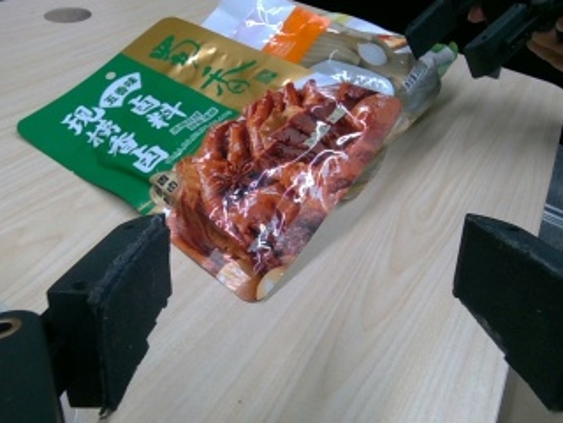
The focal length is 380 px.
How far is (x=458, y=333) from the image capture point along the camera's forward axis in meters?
0.197

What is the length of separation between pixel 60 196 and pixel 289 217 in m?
0.145

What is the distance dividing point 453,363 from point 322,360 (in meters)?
0.064

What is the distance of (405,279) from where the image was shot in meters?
0.218

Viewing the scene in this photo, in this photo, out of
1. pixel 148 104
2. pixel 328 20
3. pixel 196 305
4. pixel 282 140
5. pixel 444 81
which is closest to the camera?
pixel 196 305

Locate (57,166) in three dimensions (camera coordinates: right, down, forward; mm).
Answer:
(-153, -31, 256)

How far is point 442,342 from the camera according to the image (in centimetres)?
19.3

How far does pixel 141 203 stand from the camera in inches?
9.15

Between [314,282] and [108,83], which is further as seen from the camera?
[108,83]

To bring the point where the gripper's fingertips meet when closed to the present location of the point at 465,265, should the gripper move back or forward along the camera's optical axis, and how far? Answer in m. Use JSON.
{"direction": "back", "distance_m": 0.019}

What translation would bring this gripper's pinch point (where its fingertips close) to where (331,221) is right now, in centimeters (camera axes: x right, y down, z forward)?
(2.2, 0.0, 13.2)

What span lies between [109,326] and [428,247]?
0.209 meters

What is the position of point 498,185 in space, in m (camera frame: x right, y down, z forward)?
(0.163, -0.019, 0.286)

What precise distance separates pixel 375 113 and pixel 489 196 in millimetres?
107

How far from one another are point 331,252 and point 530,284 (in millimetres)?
155

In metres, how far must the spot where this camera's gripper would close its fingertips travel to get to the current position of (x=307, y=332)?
0.094

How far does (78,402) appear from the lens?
6.8cm

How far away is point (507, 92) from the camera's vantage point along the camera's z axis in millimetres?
397

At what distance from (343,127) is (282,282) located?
0.108 meters

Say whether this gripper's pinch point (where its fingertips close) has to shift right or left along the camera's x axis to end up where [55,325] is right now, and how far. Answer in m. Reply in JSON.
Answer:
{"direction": "left", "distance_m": 0.048}

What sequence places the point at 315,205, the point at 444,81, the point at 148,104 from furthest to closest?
the point at 444,81 → the point at 148,104 → the point at 315,205

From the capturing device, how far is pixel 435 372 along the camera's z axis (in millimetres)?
181

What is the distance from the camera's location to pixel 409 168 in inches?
11.44

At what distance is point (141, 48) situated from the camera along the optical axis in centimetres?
31.7

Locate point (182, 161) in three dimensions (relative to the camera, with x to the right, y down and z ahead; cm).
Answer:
(-6.4, -3.2, 24.4)

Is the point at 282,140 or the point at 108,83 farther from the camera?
the point at 108,83

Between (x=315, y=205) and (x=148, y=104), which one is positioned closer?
(x=315, y=205)
